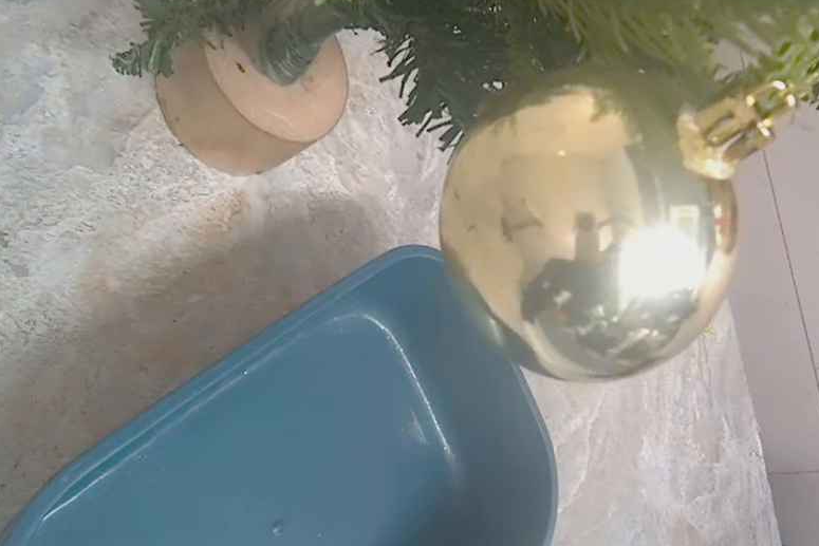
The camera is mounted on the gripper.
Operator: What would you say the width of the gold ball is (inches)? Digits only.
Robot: 1.8
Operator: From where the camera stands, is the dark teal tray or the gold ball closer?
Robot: gold ball
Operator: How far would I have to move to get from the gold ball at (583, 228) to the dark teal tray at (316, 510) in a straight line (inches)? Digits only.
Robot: 10.4
